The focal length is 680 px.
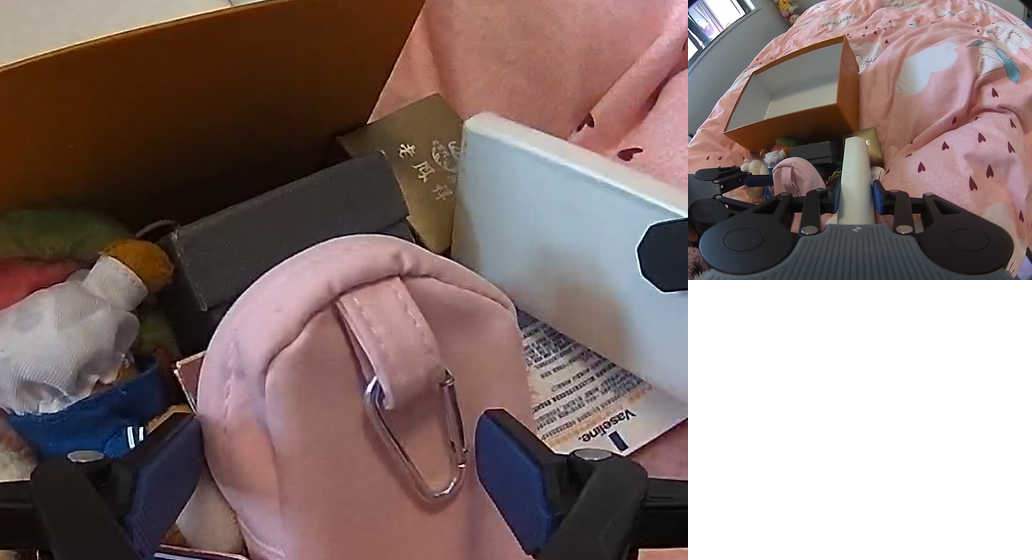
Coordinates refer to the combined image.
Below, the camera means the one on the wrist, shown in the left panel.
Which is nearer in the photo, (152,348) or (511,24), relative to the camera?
(152,348)

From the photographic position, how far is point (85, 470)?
3.71 inches

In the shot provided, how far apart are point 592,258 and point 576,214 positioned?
0.61 inches

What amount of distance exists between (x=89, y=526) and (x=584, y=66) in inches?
11.58

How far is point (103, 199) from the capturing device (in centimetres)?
21.2

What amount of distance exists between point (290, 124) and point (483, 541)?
0.15m

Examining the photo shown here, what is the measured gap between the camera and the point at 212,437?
0.17m

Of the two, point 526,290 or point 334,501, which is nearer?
point 334,501

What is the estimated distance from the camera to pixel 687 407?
0.677ft

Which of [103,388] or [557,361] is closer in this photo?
[103,388]

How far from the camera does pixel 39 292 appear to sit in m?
0.17

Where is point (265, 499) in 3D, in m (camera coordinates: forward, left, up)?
(0.162, 0.020, -0.054)

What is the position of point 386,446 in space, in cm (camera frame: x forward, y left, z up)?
(16.6, -1.0, -4.1)

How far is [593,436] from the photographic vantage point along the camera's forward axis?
210 millimetres

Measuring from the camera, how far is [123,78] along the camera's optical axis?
0.563 ft

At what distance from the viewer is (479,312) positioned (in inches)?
6.82
